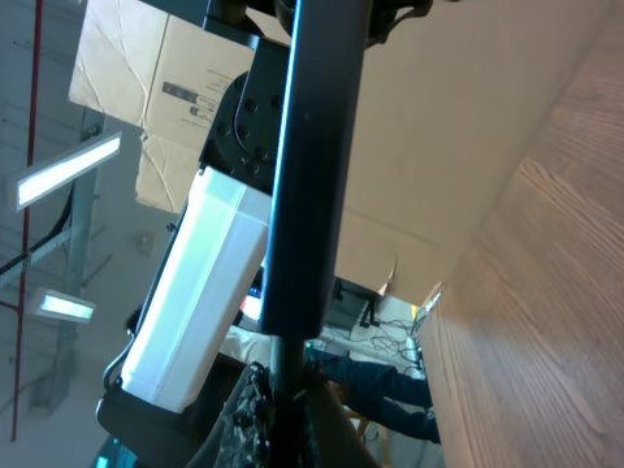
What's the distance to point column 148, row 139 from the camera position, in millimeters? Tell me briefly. The estimated depth of point column 148, row 139 from the camera is 833mm.
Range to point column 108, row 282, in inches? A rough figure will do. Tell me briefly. Point column 108, row 282 is at a depth of 192in.
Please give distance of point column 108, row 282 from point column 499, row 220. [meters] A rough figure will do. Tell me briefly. The actual distance between point column 108, row 282 and point column 499, row 220 is close to 4.98m.
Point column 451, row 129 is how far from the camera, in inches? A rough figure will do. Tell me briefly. In camera coordinates, point column 451, row 129 has a depth of 31in.
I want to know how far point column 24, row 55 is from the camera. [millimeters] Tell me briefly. The distance between the lens and point column 24, row 55 is 3357mm.
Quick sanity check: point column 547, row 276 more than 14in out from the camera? Yes.
